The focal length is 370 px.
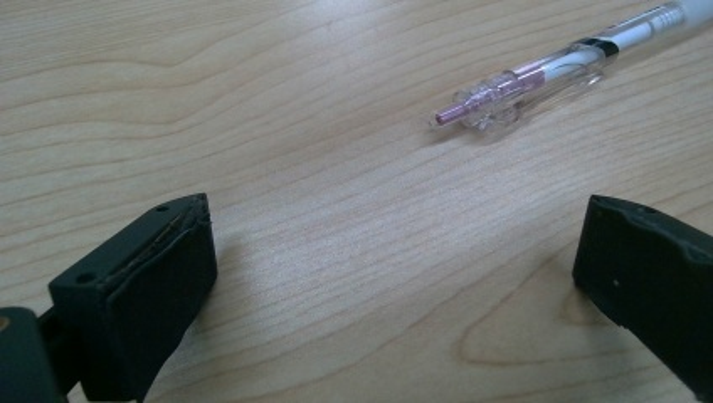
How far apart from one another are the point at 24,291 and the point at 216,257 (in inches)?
2.02

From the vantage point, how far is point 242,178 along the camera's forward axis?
10.8 centimetres

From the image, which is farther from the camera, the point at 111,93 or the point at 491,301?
the point at 111,93

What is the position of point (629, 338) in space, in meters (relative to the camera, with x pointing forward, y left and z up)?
(0.089, -0.067, -0.034)

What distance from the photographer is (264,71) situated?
0.124m

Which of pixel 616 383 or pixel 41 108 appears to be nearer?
pixel 616 383

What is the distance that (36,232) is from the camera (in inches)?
3.99

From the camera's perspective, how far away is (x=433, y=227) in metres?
0.101

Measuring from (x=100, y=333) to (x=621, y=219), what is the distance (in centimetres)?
9.0

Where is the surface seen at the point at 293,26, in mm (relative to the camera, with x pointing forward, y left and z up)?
(133, 23, 65)

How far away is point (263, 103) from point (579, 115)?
0.334 feet

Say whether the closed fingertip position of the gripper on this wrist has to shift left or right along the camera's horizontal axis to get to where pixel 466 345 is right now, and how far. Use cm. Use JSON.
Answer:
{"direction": "right", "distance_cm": 1.7}

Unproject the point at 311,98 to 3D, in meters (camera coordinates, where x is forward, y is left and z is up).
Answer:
(0.120, 0.015, 0.034)

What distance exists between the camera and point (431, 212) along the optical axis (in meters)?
0.103

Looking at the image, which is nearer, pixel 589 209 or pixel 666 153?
pixel 589 209

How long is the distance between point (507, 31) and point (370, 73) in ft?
0.176

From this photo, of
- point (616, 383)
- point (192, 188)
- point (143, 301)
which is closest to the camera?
point (143, 301)

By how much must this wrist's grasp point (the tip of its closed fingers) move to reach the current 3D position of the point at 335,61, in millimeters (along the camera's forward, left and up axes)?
(13, 17, 56)

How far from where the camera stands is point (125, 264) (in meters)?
0.060

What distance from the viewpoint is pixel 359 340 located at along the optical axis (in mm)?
89

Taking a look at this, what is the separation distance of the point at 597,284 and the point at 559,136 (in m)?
0.053

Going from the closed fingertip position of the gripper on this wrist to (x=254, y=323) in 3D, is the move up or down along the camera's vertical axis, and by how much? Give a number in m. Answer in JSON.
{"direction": "down", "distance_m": 0.023}

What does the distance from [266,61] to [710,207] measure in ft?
0.468

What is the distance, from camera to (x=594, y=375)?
0.085 meters

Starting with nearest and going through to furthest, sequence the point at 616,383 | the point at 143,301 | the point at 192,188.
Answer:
1. the point at 143,301
2. the point at 616,383
3. the point at 192,188

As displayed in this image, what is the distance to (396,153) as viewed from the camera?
111 mm

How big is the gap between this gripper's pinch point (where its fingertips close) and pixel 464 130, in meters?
0.038
